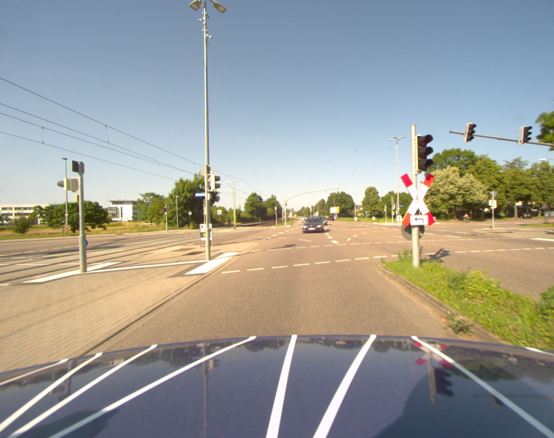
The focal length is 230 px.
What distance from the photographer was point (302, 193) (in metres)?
41.0

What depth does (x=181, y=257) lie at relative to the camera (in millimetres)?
10942

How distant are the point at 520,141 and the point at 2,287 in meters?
21.9

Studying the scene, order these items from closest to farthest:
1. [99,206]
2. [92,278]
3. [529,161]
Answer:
[92,278], [99,206], [529,161]

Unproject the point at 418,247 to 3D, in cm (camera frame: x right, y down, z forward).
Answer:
(682, 138, 1067)

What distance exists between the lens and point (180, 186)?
4085 cm

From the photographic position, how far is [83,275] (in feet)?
25.7

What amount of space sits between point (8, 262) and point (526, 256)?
22059 millimetres

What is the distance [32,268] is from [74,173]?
536 centimetres

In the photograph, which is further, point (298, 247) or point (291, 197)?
point (291, 197)

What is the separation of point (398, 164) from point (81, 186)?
40.4 m

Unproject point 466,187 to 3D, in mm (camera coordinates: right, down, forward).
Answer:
(37370, -6272, 42965)

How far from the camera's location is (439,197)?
46.7m

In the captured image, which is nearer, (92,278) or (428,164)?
(92,278)

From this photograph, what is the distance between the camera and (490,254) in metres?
8.67

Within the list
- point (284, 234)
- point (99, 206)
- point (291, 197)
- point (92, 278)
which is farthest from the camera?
point (99, 206)

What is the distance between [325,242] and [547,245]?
442 inches

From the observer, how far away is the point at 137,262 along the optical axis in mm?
9972

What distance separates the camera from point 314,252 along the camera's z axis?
10.3m

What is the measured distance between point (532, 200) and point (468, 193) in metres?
17.9

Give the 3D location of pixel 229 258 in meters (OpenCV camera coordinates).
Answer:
(-1.90, 1.61, 9.82)

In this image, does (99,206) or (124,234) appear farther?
(99,206)

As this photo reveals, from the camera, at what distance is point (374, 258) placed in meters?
8.29
